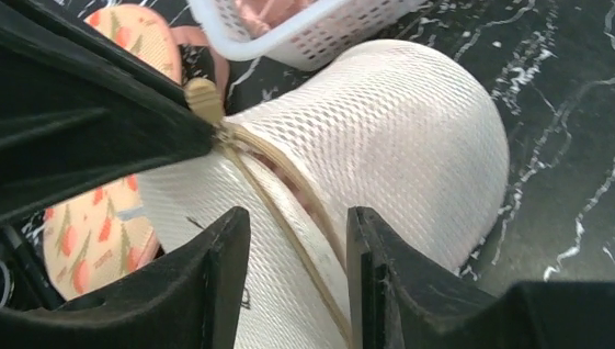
Of the point at (x=469, y=45) and the point at (x=391, y=69), the more remote from the camera is the point at (x=469, y=45).
Comparing how far the point at (x=296, y=225) and the point at (x=521, y=69) are from the camera, the nearer is the point at (x=296, y=225).
Between the point at (x=59, y=240) and the point at (x=164, y=291), the one that lies farther from the camera is the point at (x=59, y=240).
The distance between the camera and the point at (x=439, y=234) comes out to 22.8 cm.
The distance separating the point at (x=439, y=234) and the point at (x=59, y=240) is roughly 37.2 cm.
